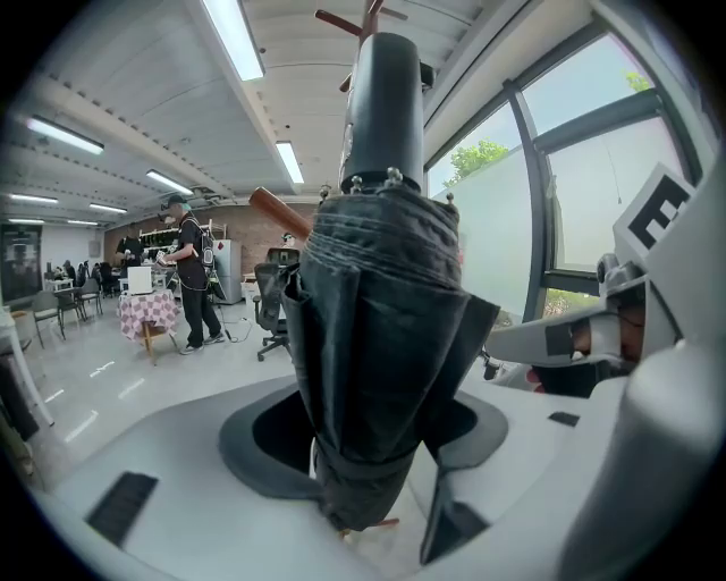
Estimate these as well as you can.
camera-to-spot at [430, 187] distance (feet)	7.1
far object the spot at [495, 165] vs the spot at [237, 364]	spot at [237, 364]
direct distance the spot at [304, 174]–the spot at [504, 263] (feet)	12.0
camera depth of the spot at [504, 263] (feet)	3.7
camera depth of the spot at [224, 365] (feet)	4.4
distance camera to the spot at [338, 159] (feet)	8.3
